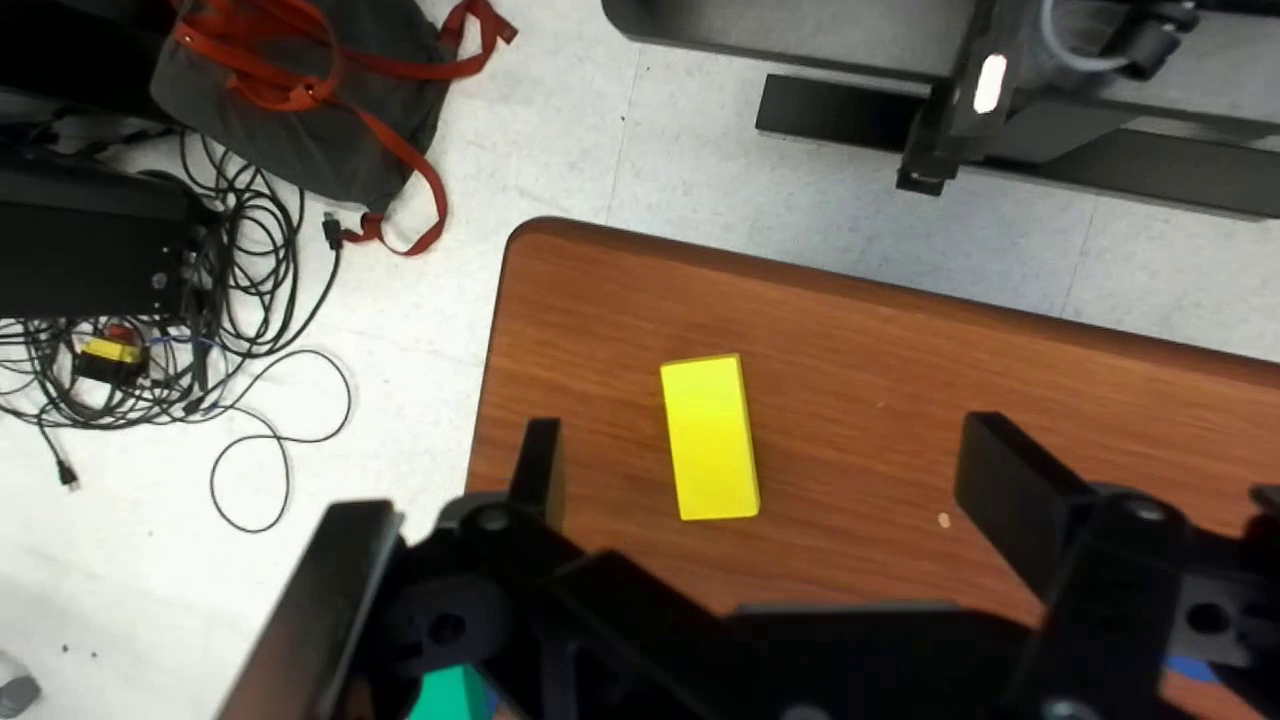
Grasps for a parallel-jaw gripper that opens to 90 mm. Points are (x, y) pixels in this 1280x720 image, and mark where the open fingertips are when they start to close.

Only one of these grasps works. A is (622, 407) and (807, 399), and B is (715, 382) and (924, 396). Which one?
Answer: A

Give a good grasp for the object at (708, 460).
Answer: [[652, 436], [784, 427]]

